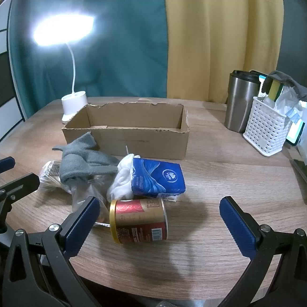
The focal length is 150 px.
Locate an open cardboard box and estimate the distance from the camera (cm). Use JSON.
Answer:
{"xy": [128, 132], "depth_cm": 24.2}

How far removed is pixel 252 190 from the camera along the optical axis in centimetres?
21.5

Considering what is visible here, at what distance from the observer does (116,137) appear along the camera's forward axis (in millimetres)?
250

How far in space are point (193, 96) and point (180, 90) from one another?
61 mm

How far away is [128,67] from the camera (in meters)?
0.48

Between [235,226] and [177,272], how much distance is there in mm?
116

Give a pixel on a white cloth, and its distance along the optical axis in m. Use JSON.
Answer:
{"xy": [123, 179], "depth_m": 0.200}

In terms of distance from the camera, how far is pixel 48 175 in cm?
21.2

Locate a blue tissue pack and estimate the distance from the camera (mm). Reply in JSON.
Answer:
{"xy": [158, 178], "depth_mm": 195}

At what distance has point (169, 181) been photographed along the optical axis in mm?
191

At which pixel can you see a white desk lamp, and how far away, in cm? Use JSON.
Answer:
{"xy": [73, 107], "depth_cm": 42.9}

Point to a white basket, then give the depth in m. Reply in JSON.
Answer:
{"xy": [266, 125], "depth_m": 0.249}

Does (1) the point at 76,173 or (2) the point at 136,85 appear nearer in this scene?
(1) the point at 76,173

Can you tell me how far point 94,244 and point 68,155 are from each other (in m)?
0.14

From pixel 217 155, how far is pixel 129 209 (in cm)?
22.4

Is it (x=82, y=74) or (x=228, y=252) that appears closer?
(x=228, y=252)

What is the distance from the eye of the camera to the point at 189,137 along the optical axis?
1.128 feet

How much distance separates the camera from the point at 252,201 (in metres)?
0.20

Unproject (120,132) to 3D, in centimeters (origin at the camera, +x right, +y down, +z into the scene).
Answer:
(-5.6, -3.6, 24.3)

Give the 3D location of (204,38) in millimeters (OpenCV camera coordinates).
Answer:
(159, -375, 340)

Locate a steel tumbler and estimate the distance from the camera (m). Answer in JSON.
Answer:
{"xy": [240, 101], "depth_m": 0.302}

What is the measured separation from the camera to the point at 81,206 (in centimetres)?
8.9

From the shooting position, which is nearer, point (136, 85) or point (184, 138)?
point (184, 138)
